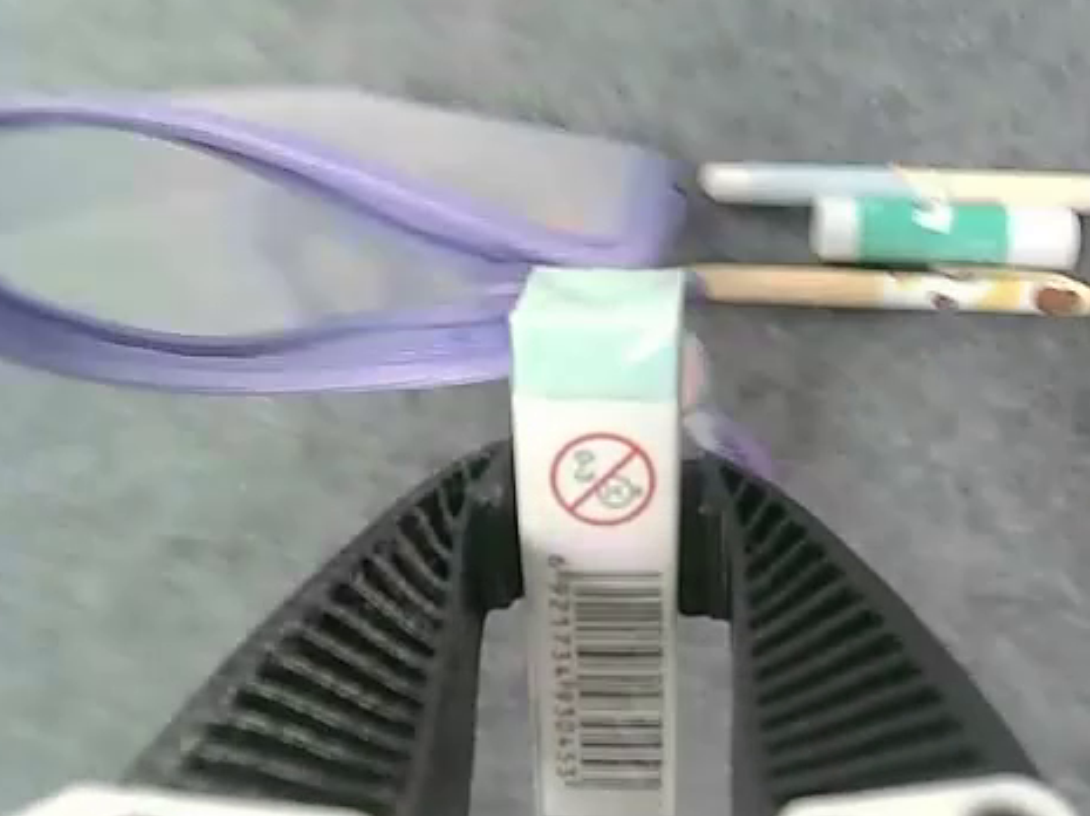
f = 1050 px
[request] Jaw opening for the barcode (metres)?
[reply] Around 0.011 m across.
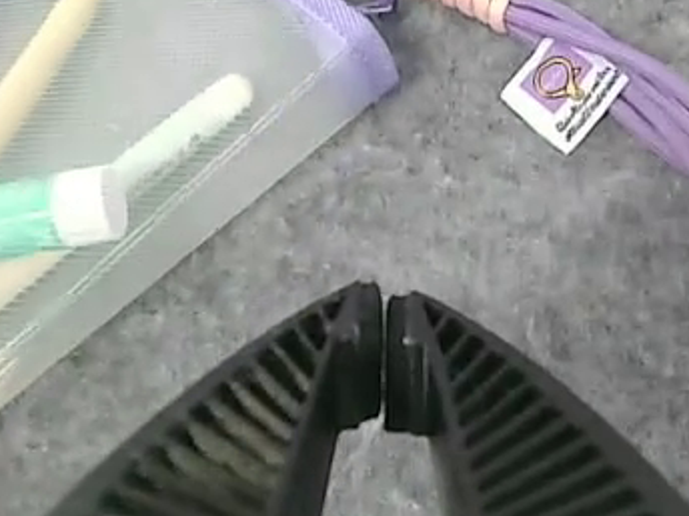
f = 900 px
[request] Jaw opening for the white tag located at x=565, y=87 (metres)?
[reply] Around 0.029 m across.
